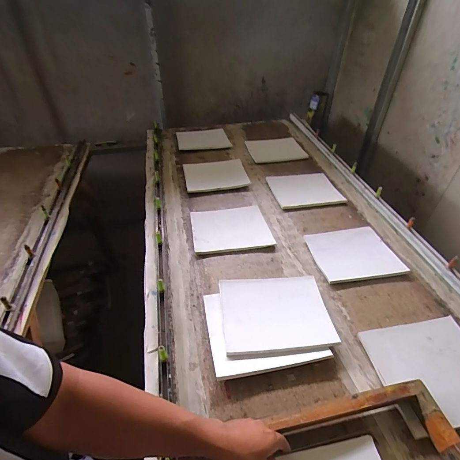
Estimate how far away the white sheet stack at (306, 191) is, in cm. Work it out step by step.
Endpoints: (266, 178), (346, 202)
Real span ≈ 35.7 cm
Apparent span = √((346 − 266)² + (202 − 178)²) = 84 px
Focal length ≈ 290 px
Depth = focal length × real span / apparent span = 290 × 35.7 / 84 = 123.2 cm
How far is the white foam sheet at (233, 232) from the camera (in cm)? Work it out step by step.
Endpoints: (192, 241), (271, 232)
Real span ≈ 28.2 cm
Apparent span = √((271 − 192)² + (241 − 232)²) = 80 px
Depth = focal length × real span / apparent span = 290 × 28.2 / 80 = 102.2 cm
